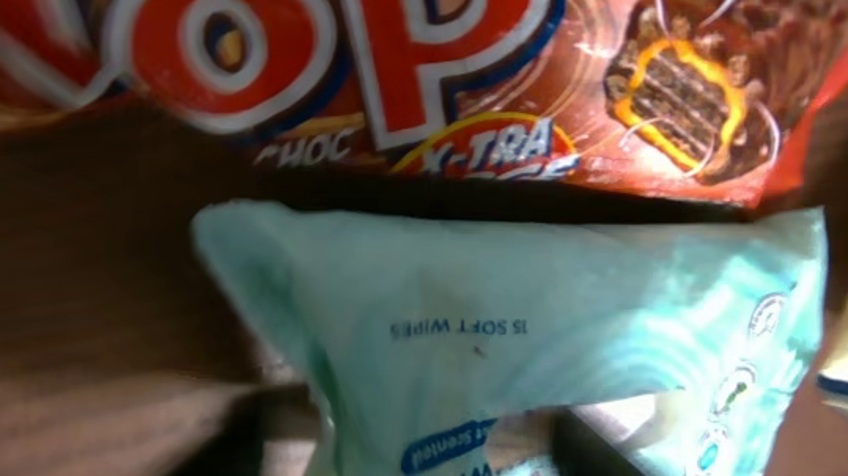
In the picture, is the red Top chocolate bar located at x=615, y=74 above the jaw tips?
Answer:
Yes.
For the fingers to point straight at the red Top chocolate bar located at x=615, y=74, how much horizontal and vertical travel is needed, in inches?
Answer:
Right 1.4 inches, up 2.4 inches.
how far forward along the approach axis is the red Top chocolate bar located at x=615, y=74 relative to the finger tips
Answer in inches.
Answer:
0.6 inches.
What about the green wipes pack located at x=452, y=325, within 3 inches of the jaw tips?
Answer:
Yes.
